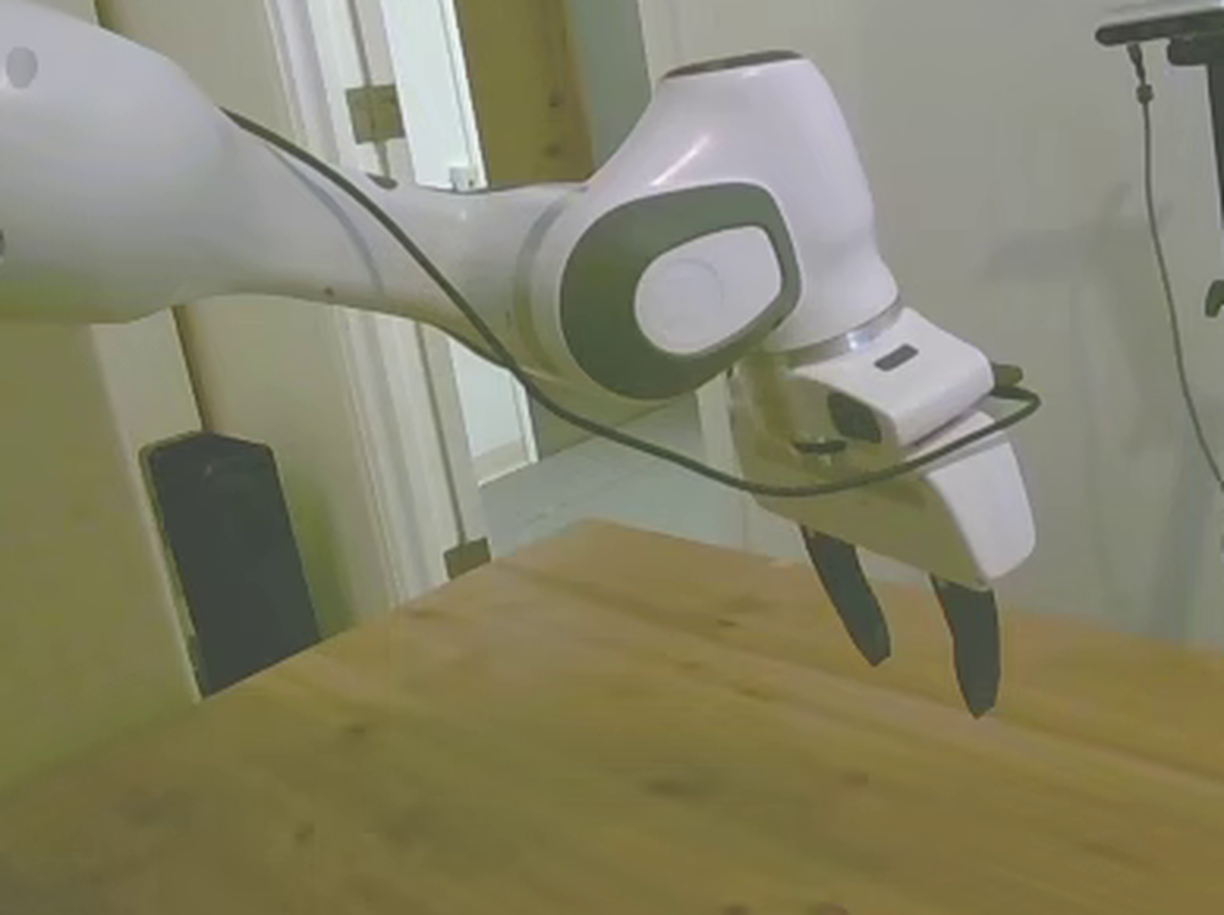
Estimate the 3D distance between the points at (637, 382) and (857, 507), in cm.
16.3
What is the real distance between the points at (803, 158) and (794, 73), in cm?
3.8
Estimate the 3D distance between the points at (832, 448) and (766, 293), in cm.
10.6
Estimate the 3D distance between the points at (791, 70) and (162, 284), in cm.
26.8
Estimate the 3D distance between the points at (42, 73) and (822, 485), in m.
0.392
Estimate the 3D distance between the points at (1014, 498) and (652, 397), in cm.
17.1
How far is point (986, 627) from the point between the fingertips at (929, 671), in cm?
7.3
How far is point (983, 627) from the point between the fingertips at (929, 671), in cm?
7.4
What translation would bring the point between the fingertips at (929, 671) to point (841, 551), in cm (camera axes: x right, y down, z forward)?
-4.8, -6.5, 0.6
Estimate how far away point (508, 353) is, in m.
0.572
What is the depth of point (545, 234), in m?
0.524
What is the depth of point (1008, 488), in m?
0.558
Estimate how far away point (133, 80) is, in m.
0.399
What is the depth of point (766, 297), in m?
0.525
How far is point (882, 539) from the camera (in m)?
0.615
